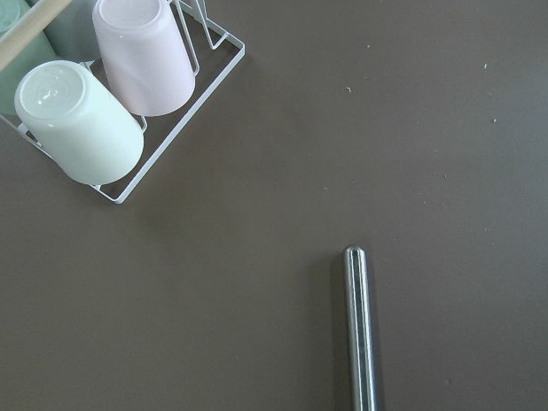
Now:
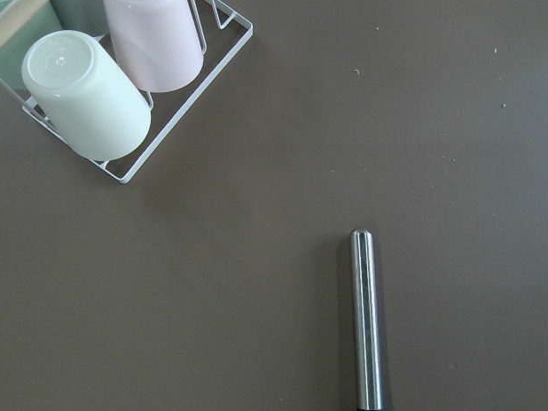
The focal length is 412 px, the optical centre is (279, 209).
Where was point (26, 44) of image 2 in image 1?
[19, 74]
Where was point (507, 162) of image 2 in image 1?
[498, 177]
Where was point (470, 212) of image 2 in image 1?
[462, 227]
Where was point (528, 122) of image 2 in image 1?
[519, 137]
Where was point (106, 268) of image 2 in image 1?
[102, 289]
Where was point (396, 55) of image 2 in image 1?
[387, 72]
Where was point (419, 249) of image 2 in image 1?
[412, 265]
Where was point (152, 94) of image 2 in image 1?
[145, 117]
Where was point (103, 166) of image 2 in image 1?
[97, 188]
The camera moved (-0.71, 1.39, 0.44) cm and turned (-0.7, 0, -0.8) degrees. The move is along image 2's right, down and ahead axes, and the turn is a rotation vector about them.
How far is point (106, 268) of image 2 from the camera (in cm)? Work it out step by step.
Same point in image 1: (102, 289)
Lens distortion: small
Without the rotation = (102, 289) rotated by (0.7, 0, 0.8) degrees = (101, 281)
Parallax in y = 281 − 268 = 13 px
Pixels from centre = 281 − 209 = 72 px
Depth = (focal length × move down − pixels from centre × move ahead) / parallax = (412 × 1.39 − 72 × 0.44) / 13 = (572.68 − 31.68) / 13 = 541 / 13 = 41.6 cm
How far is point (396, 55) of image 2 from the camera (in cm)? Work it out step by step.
Same point in image 1: (387, 72)
Lens distortion: small
Without the rotation = (387, 72) rotated by (0.7, 0, 0.8) degrees = (389, 68)
Parallax in y = 68 − 55 = 13 px
Pixels from centre = 68 − 209 = -141 px
Depth = (focal length × move down − pixels from centre × move ahead) / parallax = (412 × 1.39 − (-141) × 0.44) / 13 = (572.68 − (-62.04)) / 13 = 634.72 / 13 = 48.8 cm
